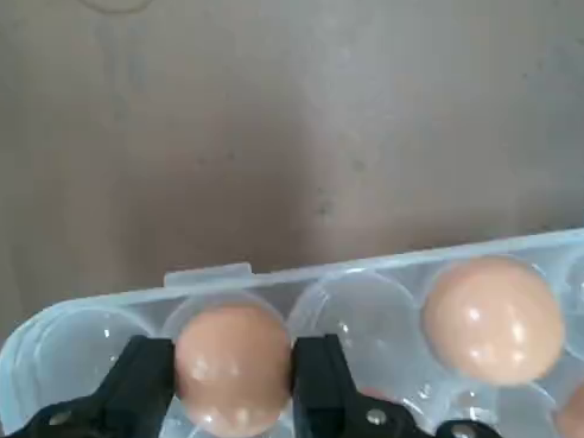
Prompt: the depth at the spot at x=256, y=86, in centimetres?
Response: It's roughly 18.0 cm from the lens.

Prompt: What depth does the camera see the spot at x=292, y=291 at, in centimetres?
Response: Approximately 16.6 cm.

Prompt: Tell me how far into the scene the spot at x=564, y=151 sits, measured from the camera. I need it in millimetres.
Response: Depth: 188 mm.

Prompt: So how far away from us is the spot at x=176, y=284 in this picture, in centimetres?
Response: It's about 15.6 cm away.

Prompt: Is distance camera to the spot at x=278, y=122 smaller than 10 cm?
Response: no

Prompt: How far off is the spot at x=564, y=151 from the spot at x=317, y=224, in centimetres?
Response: Somewhere around 10.2 cm.

